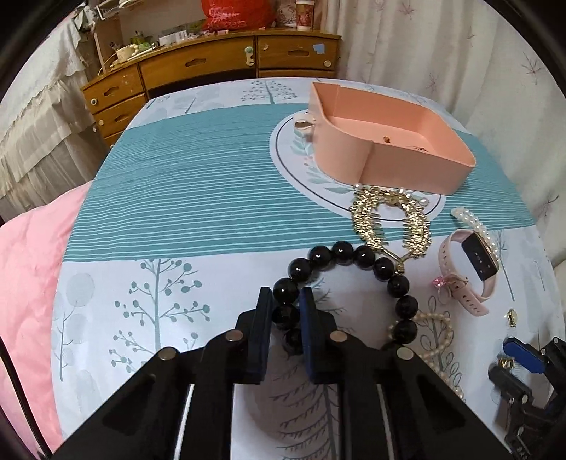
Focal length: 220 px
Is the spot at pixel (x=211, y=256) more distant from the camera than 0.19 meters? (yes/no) No.
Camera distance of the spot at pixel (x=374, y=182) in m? 0.175 meters, roughly.
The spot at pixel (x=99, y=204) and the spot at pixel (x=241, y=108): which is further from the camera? The spot at pixel (x=241, y=108) is the more distant one.
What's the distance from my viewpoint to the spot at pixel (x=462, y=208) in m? Close to 0.162 meters.
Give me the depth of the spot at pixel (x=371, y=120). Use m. I'd say 0.238 meters.
